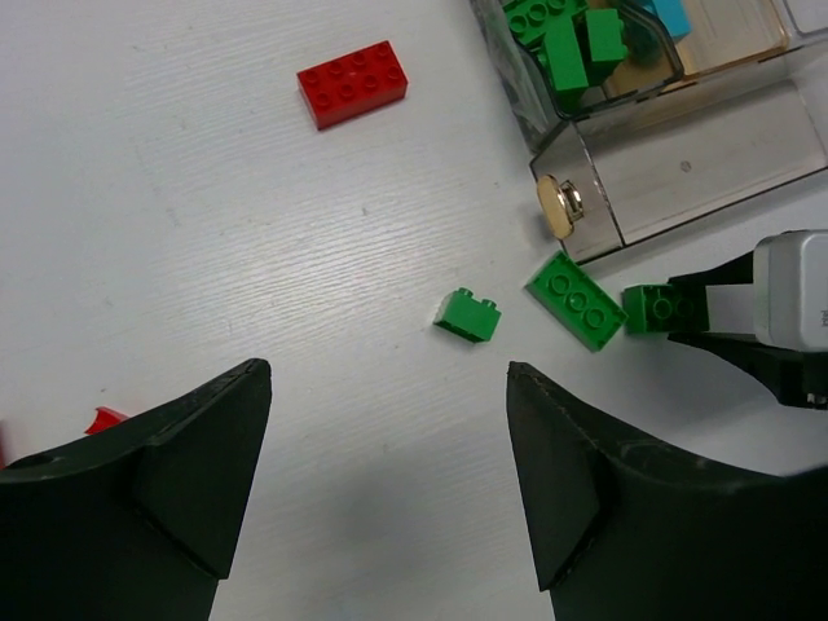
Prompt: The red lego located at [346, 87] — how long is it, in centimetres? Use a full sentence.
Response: The span of the red lego located at [346, 87] along its longest direction is 6.3 centimetres.

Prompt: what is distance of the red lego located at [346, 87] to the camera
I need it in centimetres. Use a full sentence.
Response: The z-distance from the camera to the red lego located at [346, 87] is 31.6 centimetres.

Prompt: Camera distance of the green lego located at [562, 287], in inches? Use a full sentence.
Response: Looking through the camera, the green lego located at [562, 287] is about 13.2 inches away.

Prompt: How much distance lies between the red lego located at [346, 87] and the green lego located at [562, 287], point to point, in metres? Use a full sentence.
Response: The straight-line distance between the red lego located at [346, 87] and the green lego located at [562, 287] is 0.188 metres.

